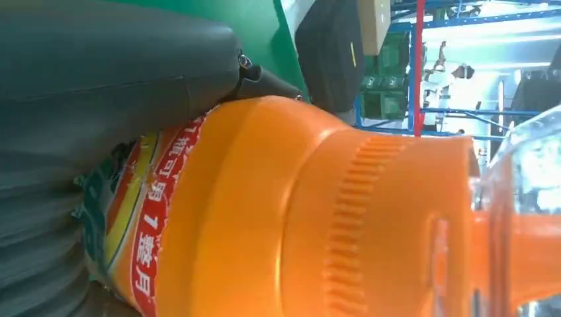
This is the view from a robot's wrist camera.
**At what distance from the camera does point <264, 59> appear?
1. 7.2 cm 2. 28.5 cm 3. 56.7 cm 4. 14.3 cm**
3

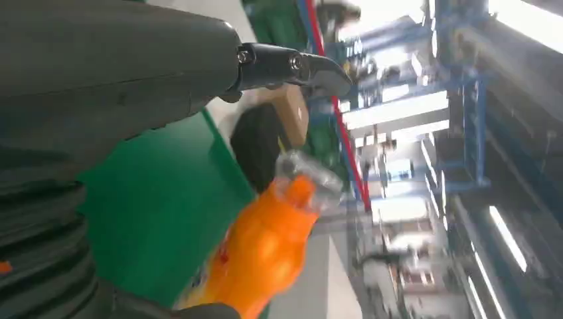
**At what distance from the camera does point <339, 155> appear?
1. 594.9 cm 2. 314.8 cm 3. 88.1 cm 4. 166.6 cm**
2

